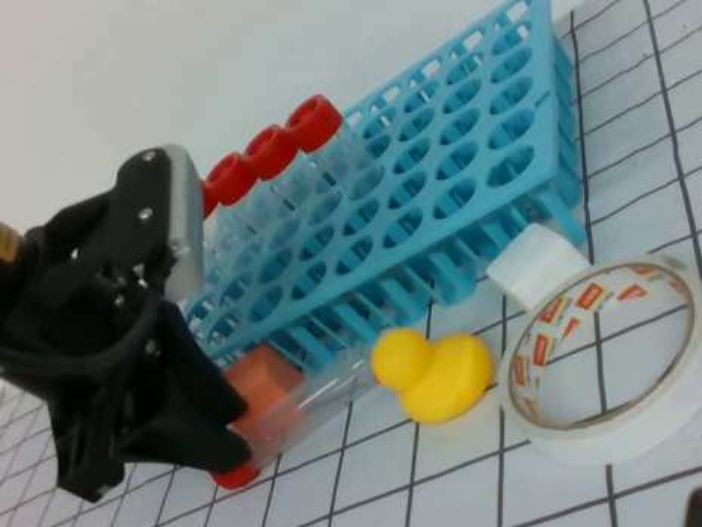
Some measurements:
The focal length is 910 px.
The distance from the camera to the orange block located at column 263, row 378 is 45 cm.
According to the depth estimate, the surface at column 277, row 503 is 42 cm from the camera.
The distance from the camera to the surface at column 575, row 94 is 48 cm.
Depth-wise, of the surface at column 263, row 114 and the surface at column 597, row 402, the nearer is the surface at column 597, row 402.
